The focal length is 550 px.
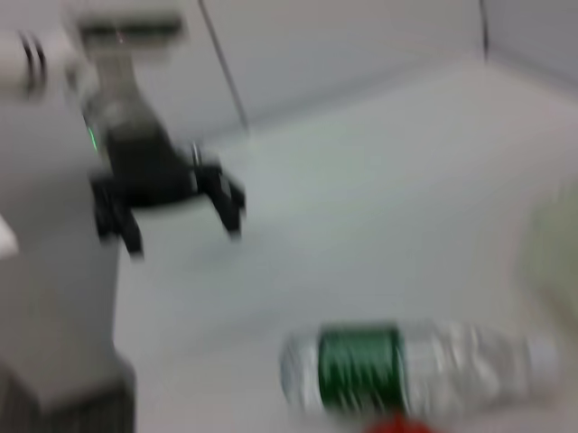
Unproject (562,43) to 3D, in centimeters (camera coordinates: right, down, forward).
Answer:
(33.5, -21.9, 69.3)

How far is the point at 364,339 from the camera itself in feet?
1.24

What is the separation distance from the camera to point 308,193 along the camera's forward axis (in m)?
0.71

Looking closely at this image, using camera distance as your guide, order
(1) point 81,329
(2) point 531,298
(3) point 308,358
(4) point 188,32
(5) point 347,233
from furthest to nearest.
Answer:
(1) point 81,329 > (4) point 188,32 > (5) point 347,233 > (2) point 531,298 > (3) point 308,358

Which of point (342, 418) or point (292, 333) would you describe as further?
point (292, 333)

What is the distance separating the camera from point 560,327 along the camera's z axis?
419mm

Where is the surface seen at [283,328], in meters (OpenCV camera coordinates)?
(-0.011, 0.102, 0.502)

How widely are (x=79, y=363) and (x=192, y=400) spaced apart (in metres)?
0.71

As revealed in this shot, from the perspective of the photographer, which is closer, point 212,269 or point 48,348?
point 212,269

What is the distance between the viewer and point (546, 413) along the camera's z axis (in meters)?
0.36

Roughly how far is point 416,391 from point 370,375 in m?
0.03

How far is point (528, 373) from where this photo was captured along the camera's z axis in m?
0.36

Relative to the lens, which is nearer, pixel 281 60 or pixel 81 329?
pixel 281 60

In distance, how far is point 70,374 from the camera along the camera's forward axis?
1079 millimetres

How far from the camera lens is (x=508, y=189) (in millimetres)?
598

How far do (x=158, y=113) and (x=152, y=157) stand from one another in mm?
426

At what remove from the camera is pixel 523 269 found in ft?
1.59

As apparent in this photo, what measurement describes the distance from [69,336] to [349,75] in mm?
699

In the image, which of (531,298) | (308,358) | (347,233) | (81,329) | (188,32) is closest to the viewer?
(308,358)

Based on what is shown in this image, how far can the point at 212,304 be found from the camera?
0.56 m

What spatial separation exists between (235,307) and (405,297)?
6.69 inches

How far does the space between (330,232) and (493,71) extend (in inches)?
18.11

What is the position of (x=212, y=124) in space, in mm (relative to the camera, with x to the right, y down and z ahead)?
(-130, -147, 865)
